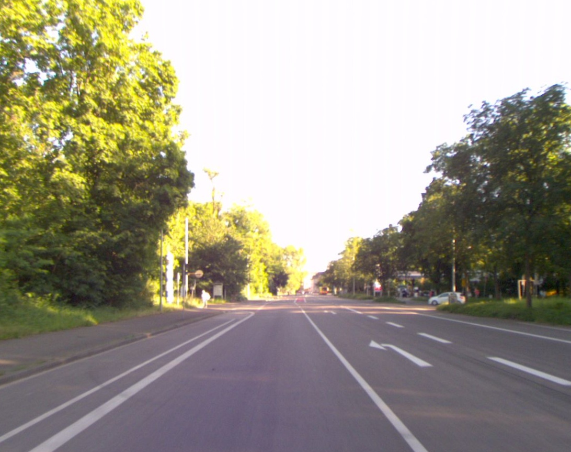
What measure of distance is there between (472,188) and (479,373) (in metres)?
17.4

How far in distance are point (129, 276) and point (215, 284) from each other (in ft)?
110

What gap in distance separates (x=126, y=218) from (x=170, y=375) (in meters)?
18.5

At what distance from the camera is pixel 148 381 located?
29.0 ft

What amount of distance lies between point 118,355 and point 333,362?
6.31m

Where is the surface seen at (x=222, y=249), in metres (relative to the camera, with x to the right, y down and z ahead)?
(-8.43, 3.17, 61.90)

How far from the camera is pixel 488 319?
85.1 ft

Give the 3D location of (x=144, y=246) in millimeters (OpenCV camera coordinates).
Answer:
(-8354, 1293, 27592)

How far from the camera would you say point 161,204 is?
82.0ft

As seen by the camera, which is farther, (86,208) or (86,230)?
(86,208)

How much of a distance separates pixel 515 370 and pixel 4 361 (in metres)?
11.3

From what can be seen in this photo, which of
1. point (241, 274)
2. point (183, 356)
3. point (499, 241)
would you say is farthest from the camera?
point (241, 274)

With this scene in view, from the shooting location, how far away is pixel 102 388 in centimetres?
824

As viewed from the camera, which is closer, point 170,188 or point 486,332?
point 486,332

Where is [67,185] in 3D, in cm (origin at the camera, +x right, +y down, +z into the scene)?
(-1089, -193, 2363)

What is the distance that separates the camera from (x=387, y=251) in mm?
65611

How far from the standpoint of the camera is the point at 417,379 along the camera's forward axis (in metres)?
8.26

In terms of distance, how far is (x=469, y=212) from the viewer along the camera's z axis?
24763mm

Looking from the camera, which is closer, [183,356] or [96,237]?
[183,356]

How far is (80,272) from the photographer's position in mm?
24734

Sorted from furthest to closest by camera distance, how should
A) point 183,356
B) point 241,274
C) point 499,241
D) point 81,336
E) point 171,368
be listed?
1. point 241,274
2. point 499,241
3. point 81,336
4. point 183,356
5. point 171,368

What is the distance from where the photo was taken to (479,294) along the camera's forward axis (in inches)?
2300

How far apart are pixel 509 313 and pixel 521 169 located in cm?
738
